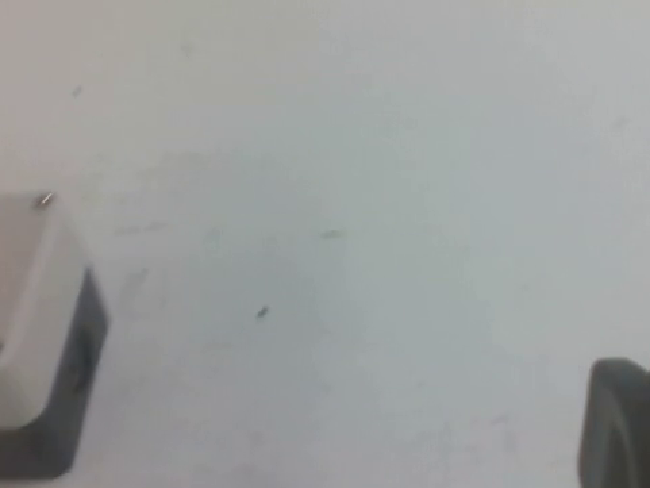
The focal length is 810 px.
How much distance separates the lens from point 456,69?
0.423m

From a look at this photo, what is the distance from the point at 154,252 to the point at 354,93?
135 mm

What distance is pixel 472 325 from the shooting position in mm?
315

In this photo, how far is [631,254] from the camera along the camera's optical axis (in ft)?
1.090

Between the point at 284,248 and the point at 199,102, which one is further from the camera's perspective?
the point at 199,102

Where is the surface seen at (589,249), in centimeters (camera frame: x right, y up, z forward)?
(10.9, -0.2, 33.6)

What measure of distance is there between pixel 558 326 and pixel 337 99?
16.9cm

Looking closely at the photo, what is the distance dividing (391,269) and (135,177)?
0.134 m

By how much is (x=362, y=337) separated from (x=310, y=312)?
2.4 cm

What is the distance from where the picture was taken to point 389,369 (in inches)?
12.00

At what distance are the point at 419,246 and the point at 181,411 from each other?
120 mm

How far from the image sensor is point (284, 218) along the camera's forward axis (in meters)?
0.362

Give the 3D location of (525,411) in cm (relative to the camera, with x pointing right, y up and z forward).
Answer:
(7.1, -6.0, 28.8)

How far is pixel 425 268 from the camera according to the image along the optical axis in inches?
13.25

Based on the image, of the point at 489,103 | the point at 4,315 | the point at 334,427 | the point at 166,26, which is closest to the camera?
the point at 4,315

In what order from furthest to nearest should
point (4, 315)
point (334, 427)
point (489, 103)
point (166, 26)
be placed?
point (166, 26), point (489, 103), point (334, 427), point (4, 315)

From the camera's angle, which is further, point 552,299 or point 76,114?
point 76,114

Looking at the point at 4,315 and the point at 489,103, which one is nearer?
the point at 4,315

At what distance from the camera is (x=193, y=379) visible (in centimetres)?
30.9

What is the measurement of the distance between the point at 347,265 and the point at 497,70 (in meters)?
0.147

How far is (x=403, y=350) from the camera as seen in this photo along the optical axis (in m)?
0.310

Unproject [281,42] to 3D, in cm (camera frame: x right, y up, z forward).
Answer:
(-2.4, 11.0, 45.1)

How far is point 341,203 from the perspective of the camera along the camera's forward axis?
36.6cm
